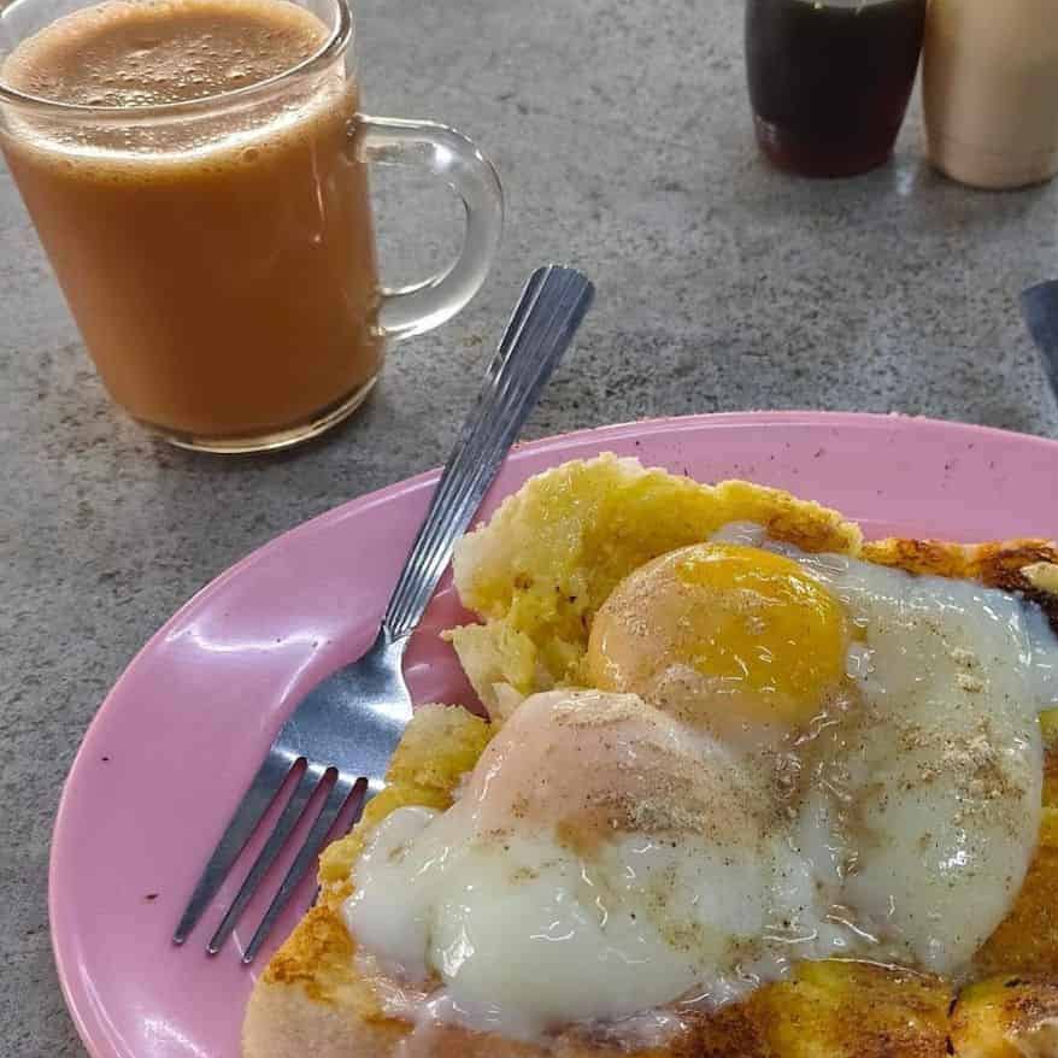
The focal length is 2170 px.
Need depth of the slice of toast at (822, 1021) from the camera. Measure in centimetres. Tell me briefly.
Approximately 32.8 cm.

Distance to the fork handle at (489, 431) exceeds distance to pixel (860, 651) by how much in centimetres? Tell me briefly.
Something like 5.7 cm.

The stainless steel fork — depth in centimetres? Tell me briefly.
38.0 cm, roughly.

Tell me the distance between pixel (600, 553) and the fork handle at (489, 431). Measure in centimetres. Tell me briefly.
About 5.2 cm apart.

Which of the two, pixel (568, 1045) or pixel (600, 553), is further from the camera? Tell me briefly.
pixel (600, 553)

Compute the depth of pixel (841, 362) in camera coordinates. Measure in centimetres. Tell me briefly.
Approximately 48.4 cm.

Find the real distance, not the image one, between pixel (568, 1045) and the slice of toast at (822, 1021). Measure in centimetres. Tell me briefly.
~3.9 cm

